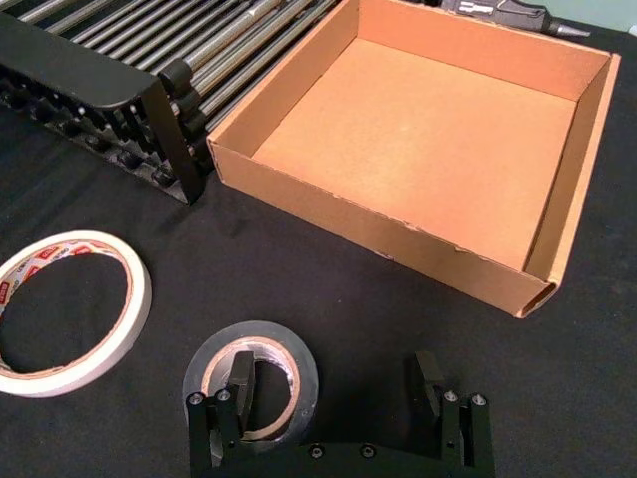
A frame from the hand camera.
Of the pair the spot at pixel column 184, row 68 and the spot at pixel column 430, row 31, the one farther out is the spot at pixel column 430, row 31.
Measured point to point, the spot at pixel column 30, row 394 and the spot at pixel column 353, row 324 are 15.8 centimeters apart.
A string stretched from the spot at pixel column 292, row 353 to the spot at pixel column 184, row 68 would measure 15.6 centimeters.
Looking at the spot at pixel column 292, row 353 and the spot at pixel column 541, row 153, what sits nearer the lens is the spot at pixel column 292, row 353.
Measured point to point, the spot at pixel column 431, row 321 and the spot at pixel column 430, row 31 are 23.8 centimeters apart.
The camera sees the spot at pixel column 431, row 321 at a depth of 20.5 centimeters.
